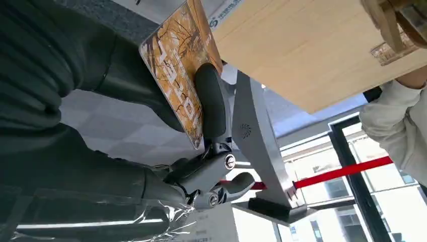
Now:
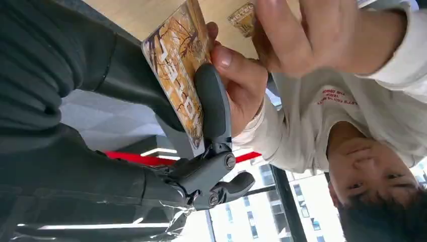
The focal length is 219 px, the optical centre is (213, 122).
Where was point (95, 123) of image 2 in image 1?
[166, 140]
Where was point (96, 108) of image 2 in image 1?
[168, 127]
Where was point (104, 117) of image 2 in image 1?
[174, 134]
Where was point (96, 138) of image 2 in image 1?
[167, 153]
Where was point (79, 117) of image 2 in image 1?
[153, 136]
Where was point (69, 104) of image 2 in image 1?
[146, 125]
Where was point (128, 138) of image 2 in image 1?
[194, 151]
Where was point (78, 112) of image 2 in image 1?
[153, 131]
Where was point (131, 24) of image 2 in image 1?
[263, 74]
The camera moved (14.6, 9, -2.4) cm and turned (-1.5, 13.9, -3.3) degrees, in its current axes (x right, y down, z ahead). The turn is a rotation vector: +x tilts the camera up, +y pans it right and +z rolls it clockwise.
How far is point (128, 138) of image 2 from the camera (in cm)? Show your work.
Same point in image 1: (194, 151)
Lens distortion: small
Corrected for the turn = (194, 151) rotated by (1.5, -13.9, 3.3) degrees = (137, 144)
Disparity in x = 137 - 128 = 9 px, too small to triangulate
Depth ≈ 330.6 cm
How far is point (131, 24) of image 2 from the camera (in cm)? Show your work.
Same point in image 1: (263, 74)
Lens distortion: small
Corrected for the turn = (263, 74) rotated by (1.5, -13.9, 3.3) degrees = (212, 71)
Disparity in x = 212 - 131 = 81 px
Pixels from centre = 212 - 213 = -1 px
Depth = (focal length * move right - pixels from centre * move ahead) / disparity = (219 * 14.6 - (-1) * (-2.4)) / 81 = (3197.4 - 2.4) / 81 = 3195 / 81 = 39.4 cm
